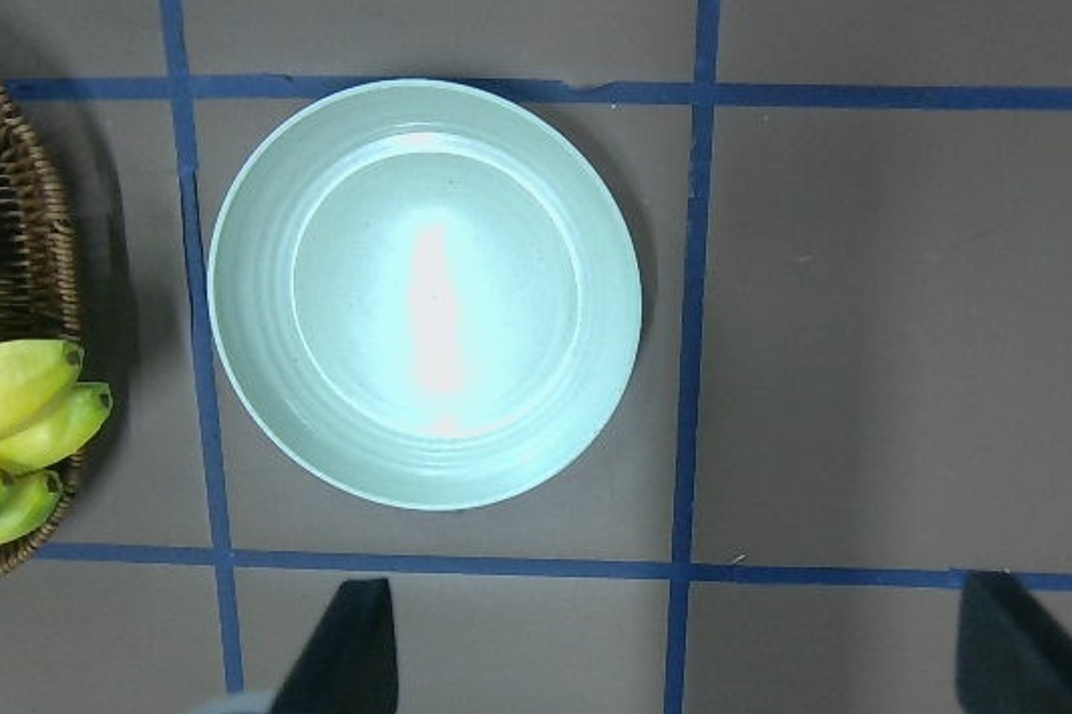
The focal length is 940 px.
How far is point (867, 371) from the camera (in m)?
0.454
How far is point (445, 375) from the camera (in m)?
0.454
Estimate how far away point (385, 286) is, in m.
0.443
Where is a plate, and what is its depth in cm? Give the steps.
Pixel: (423, 278)
Edge pixels: (210, 295), (640, 295)
Span in the image = 640 − 210 = 430 px
Actual span ≈ 19.6 cm
Distance = focal length × actual span ÷ span in the image = 940 × 19.6 ÷ 430 = 42.8 cm
